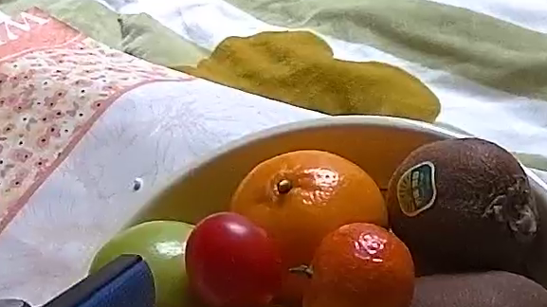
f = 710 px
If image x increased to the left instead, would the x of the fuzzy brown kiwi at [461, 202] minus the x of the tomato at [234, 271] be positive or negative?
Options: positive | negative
negative
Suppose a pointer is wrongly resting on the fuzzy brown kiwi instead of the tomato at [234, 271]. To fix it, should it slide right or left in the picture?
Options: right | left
left
